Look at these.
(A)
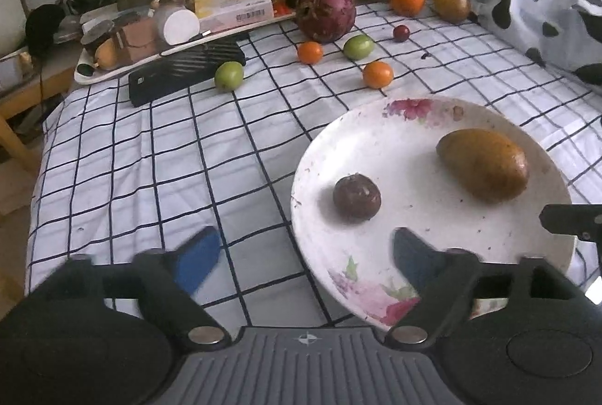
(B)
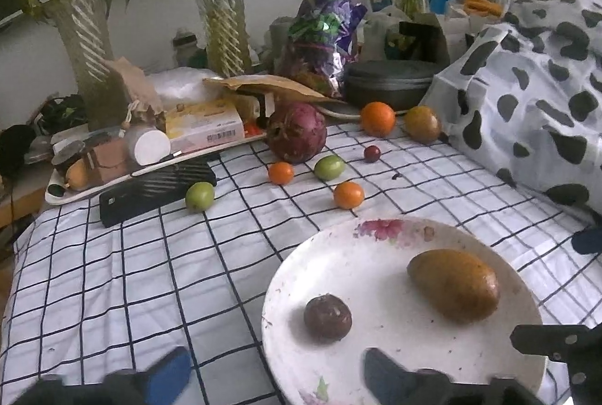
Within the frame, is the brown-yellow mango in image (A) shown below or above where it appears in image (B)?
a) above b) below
a)
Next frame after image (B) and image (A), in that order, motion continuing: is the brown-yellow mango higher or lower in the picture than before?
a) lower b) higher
b)
